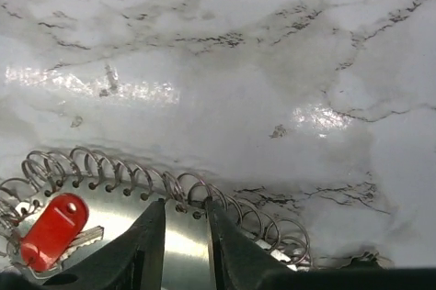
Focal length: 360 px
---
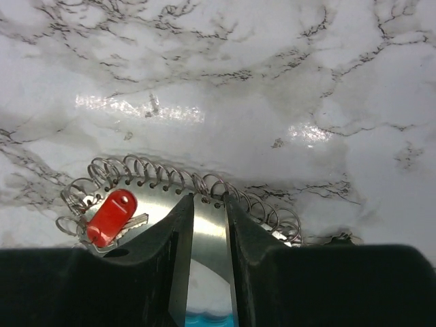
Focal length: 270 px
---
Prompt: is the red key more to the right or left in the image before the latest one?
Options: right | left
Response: left

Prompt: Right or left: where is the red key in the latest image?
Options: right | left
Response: left

